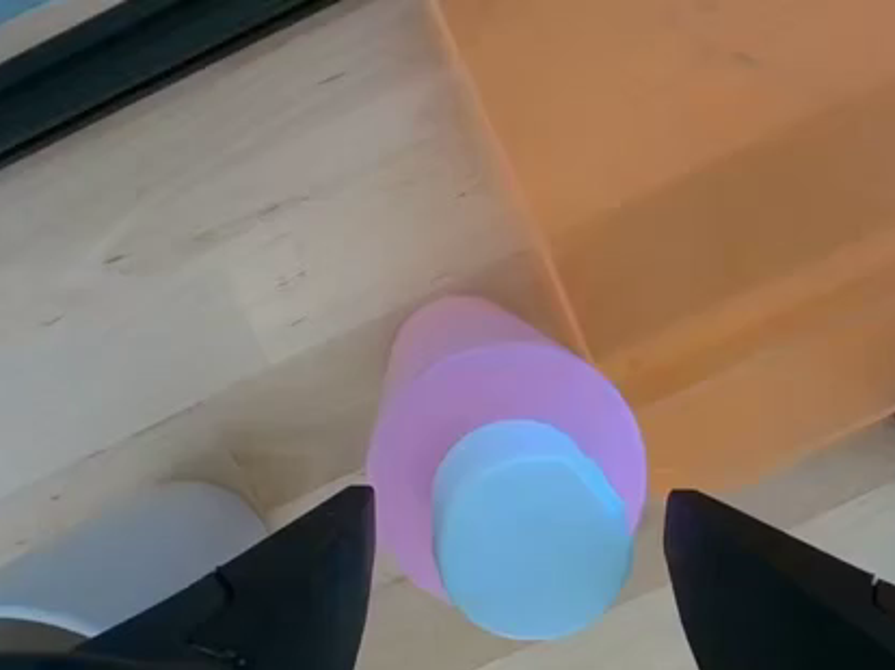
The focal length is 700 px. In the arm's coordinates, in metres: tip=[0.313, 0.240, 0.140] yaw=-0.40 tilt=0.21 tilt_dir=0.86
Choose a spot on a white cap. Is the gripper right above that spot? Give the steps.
White cap: at (509, 467)
Going straight down, the gripper lands at: (518, 518)
Error right in the picture ≈ -0.004 m
Error up in the picture ≈ 0.011 m
Picture right, in the arm's axes = (cos(yaw), sin(yaw)) = (cos(-0.40), sin(-0.40)) = (0.921, -0.389)
Picture up, in the arm's axes = (-sin(yaw), cos(yaw)) = (0.389, 0.921)
Move = error right * picture right + error up * picture up = -0.004 * (0.921, -0.389) + 0.011 * (0.389, 0.921) = (0.001, 0.012) m
Goal = tip + move = (0.313, 0.240) + (0.001, 0.012) = (0.314, 0.252) m
Length of the move = sqrt(0.001^2 + 0.012^2) = 0.012 m
Lined up (within 0.02 m)? 0.012 < 0.02, so yes
